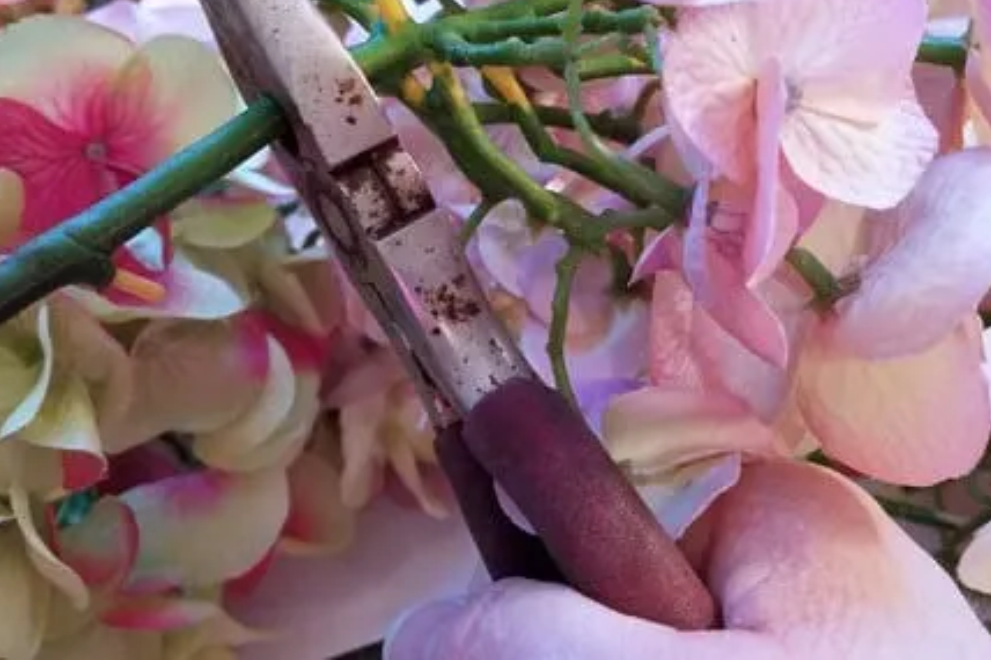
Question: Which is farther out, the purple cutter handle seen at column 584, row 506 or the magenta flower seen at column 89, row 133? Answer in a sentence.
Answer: As for the purple cutter handle seen at column 584, row 506 and the magenta flower seen at column 89, row 133, the farther away is the magenta flower.

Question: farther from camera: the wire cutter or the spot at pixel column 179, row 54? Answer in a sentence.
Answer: From the camera's viewpoint, the farther of the wire cutter and the spot at pixel column 179, row 54 is the spot at pixel column 179, row 54.

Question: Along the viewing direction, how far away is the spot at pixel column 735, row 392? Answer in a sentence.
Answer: From the lens, the spot at pixel column 735, row 392 is about 13.7 inches away.

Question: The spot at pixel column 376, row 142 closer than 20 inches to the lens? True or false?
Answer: True

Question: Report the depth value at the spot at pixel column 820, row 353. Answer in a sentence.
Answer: The range from the camera to the spot at pixel column 820, row 353 is 13.3 inches.

